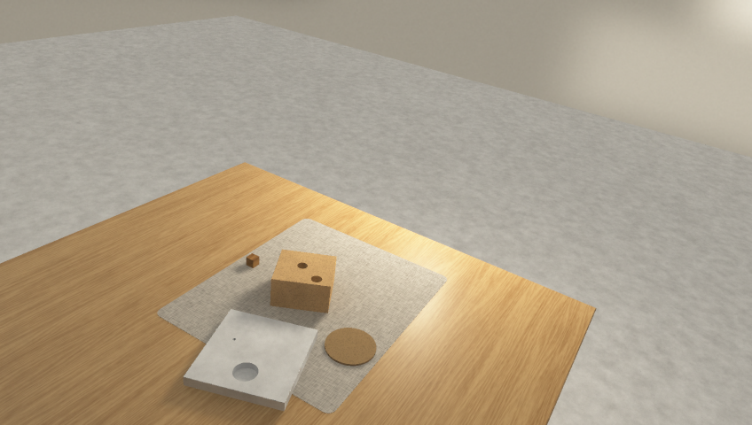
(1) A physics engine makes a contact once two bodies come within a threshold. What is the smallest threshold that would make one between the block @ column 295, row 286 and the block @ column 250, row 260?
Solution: 0.058m
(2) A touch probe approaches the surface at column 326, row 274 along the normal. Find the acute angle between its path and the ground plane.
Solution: 89 degrees
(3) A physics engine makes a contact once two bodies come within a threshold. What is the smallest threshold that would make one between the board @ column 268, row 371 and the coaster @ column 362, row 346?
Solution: 0.017m
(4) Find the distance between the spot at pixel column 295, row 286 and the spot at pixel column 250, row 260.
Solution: 0.167m
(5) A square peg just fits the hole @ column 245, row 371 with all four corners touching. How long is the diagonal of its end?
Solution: 0.041m
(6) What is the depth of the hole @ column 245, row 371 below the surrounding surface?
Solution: 0.013m
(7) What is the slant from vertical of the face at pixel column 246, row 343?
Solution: 90 degrees
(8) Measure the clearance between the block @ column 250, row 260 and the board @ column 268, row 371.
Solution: 0.157m
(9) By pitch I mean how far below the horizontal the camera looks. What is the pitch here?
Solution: 29 degrees
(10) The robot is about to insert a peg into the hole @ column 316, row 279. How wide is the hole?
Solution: 0.021m
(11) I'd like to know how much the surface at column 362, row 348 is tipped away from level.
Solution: 0 degrees
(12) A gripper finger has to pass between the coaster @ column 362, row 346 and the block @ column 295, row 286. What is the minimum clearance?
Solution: 0.052m
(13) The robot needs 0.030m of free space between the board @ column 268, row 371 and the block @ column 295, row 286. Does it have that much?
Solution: yes
